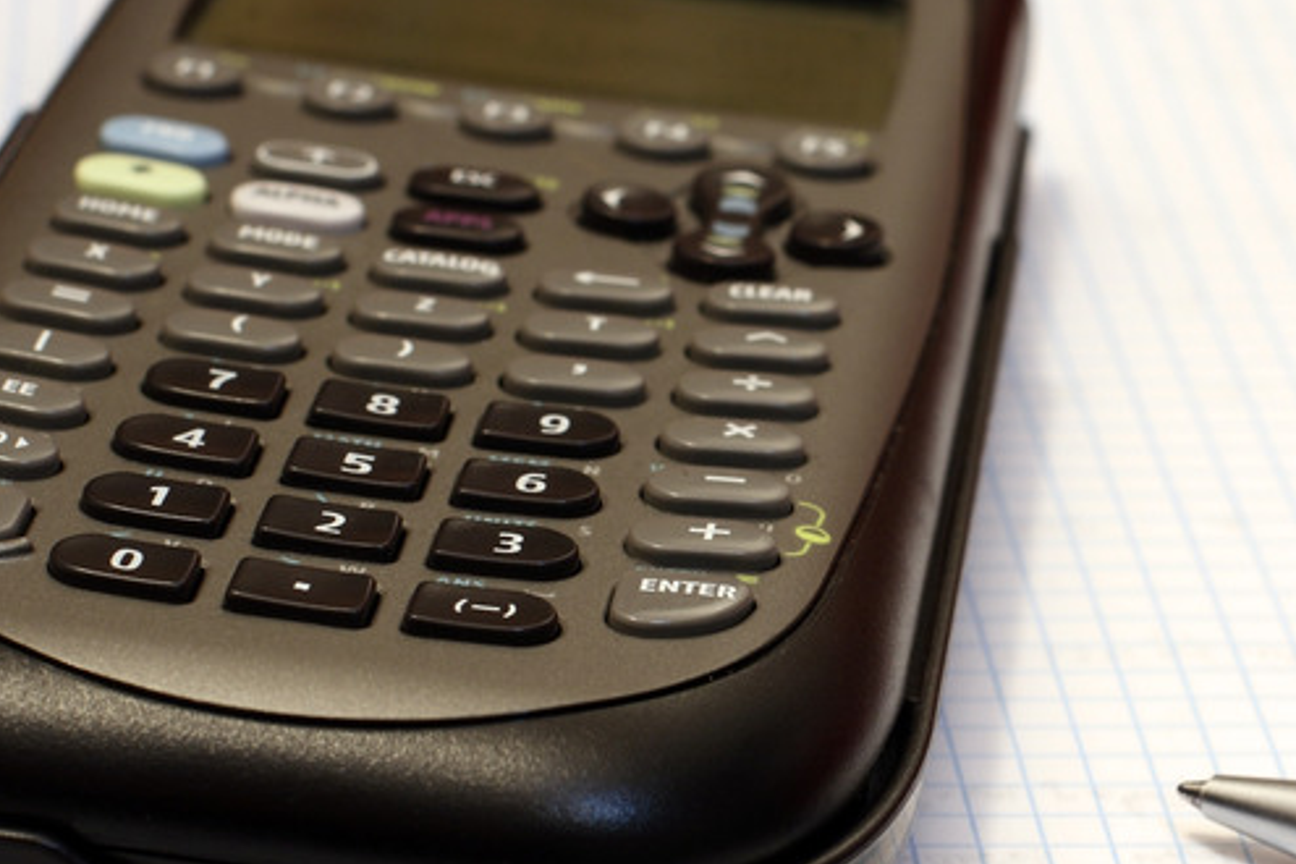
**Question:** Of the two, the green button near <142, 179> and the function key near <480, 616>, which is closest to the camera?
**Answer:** the function key

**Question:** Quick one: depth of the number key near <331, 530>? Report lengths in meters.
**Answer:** 0.293 m

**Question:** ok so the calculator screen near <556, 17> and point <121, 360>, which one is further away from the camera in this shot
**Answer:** the calculator screen near <556, 17>

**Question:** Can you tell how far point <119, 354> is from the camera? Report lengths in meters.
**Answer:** 0.312 m

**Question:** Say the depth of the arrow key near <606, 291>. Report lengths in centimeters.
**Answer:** 32.6 cm

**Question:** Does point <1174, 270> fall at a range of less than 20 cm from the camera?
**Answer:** no

